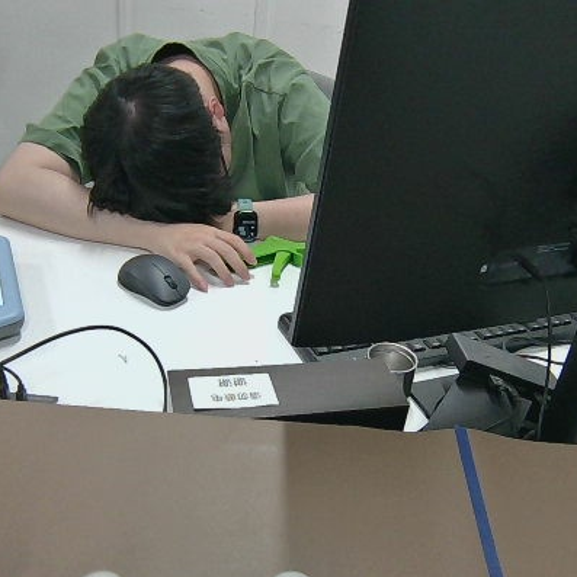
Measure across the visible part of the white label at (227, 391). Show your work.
Actual size ≈ 7.9 cm
Edge pixels: (191, 393), (274, 389)
Size in pixels = √((274 - 191)² + (393 - 389)²) = 83 px
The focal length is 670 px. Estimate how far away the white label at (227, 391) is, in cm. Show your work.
Distance = focal length × actual size / size in pixels = 670 × 7.9 / 83 = 63.8 cm
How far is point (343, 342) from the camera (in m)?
0.61
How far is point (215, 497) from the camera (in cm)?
48.0
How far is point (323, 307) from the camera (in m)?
0.57
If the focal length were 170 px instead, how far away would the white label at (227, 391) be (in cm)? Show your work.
Distance = focal length × actual size / size in pixels = 170 × 7.9 / 83 = 16.2 cm
